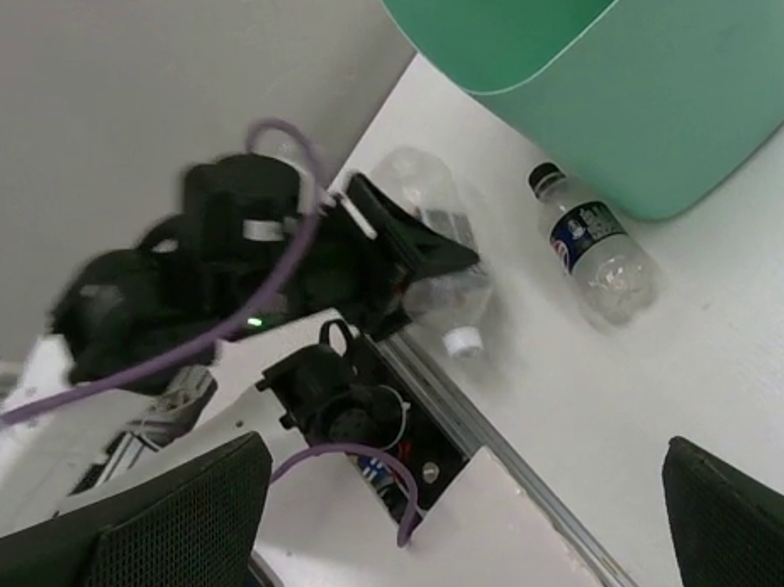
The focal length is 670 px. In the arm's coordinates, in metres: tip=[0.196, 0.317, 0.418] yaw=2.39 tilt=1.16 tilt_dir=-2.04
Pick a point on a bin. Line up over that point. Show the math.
Bin: pixel (677, 92)
Where the gripper would land: (782, 485)
Offset right in the image ≈ -0.017 m
Offset up in the image ≈ 0.232 m
Image right, in the arm's axes = (cos(yaw), sin(yaw)) = (cos(2.39), sin(2.39)) = (-0.731, 0.683)
Image up, in the arm's axes = (-sin(yaw), cos(yaw)) = (-0.683, -0.731)
Move = offset right × image right + offset up × image up = -0.017 × (-0.731, 0.683) + 0.232 × (-0.683, -0.731) = (-0.146, -0.181) m
New position = tip + move = (0.196, 0.317) + (-0.146, -0.181) = (0.050, 0.136) m
Length of the move = √((-0.146)² + (-0.181)²) = 0.233 m
Lined up to begin with (within 0.02 m)? 0.233 ≥ 0.02, so no
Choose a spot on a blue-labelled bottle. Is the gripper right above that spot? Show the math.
Blue-labelled bottle: pixel (594, 251)
Where the gripper would land: (782, 485)
Offset right in the image ≈ -0.118 m
Offset up in the image ≈ 0.184 m
Image right, in the arm's axes = (cos(yaw), sin(yaw)) = (cos(2.39), sin(2.39)) = (-0.731, 0.683)
Image up, in the arm's axes = (-sin(yaw), cos(yaw)) = (-0.683, -0.731)
Move = offset right × image right + offset up × image up = -0.118 × (-0.731, 0.683) + 0.184 × (-0.683, -0.731) = (-0.039, -0.215) m
New position = tip + move = (0.196, 0.317) + (-0.039, -0.215) = (0.157, 0.102) m
Length of the move = √((-0.039)² + (-0.215)²) = 0.219 m
Lined up (within 0.02 m)? 0.219 ≥ 0.02, so no
